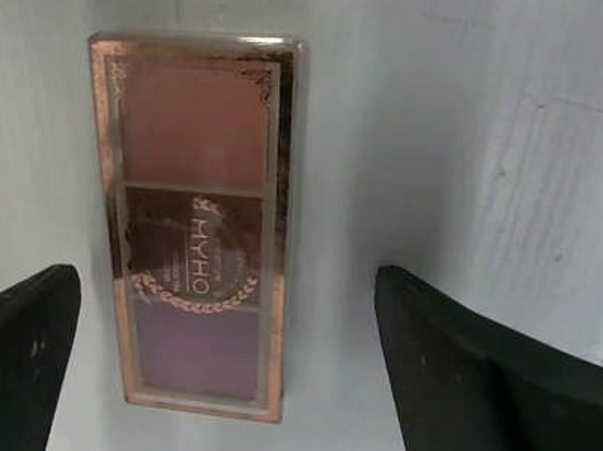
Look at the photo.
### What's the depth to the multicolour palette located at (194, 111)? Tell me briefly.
The depth is 5.4in.

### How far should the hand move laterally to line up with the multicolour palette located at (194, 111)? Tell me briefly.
Something like 0.3in left.

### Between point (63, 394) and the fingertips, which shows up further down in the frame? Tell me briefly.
Point (63, 394) is further down in the frame.

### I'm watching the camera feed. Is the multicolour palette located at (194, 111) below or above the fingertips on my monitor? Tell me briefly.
In the photo, the multicolour palette located at (194, 111) is above the fingertips.

